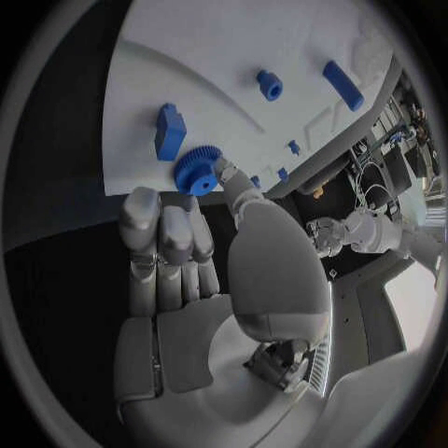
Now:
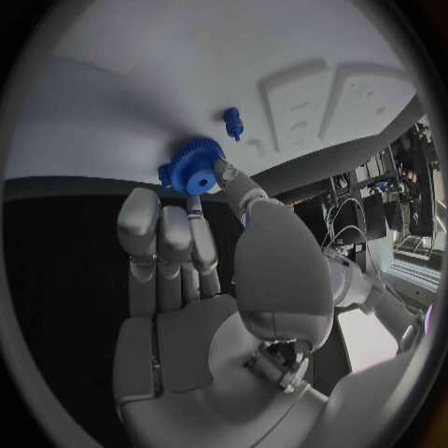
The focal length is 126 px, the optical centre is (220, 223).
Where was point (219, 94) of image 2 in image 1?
[289, 137]
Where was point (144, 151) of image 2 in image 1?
[248, 170]
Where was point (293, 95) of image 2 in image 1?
[317, 127]
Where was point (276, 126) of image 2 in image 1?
[310, 141]
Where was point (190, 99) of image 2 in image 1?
[279, 142]
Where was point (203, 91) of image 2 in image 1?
[284, 138]
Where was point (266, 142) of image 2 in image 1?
[303, 148]
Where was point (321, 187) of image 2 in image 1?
[343, 160]
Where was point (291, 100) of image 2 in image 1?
[316, 128]
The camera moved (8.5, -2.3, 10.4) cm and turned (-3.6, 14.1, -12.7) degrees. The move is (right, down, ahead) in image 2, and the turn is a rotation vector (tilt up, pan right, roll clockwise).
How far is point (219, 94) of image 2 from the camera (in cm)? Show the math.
Match in image 1: (289, 137)
Lens distortion: too large to triangulate
Depth by eye ~ 6.8 cm
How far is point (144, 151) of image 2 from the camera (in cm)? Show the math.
Match in image 1: (248, 170)
Lens distortion: too large to triangulate
Depth by eye ~ 9.7 cm
